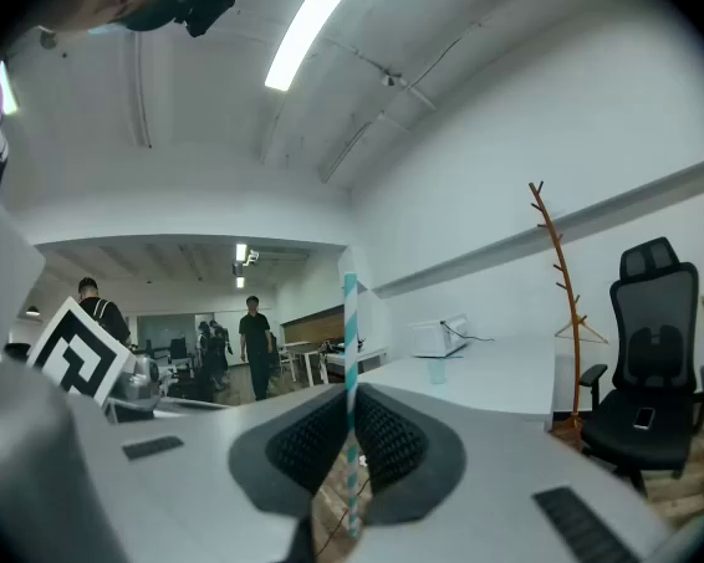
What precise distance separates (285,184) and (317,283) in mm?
2138

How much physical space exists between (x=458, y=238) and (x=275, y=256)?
12.478 feet

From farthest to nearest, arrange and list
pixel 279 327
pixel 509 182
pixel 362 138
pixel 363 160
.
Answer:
pixel 279 327 → pixel 363 160 → pixel 362 138 → pixel 509 182

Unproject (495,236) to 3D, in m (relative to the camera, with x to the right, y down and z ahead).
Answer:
(1.066, -0.344, 1.191)

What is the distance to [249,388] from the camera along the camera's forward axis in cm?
336.3

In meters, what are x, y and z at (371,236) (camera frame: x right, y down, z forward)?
(0.249, -0.580, 2.392)

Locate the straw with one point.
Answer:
(350,336)

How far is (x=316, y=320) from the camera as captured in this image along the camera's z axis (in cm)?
438.8

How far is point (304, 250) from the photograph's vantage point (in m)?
4.256

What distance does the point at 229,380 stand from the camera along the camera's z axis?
3919mm

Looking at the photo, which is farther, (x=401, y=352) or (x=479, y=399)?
(x=401, y=352)

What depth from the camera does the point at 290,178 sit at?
229.9cm

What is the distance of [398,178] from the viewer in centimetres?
198.5

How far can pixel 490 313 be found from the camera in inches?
52.35

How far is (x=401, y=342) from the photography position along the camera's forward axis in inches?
84.67

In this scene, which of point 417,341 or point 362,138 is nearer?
point 417,341

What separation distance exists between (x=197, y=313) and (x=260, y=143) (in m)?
5.874

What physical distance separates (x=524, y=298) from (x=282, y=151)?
3.019 meters
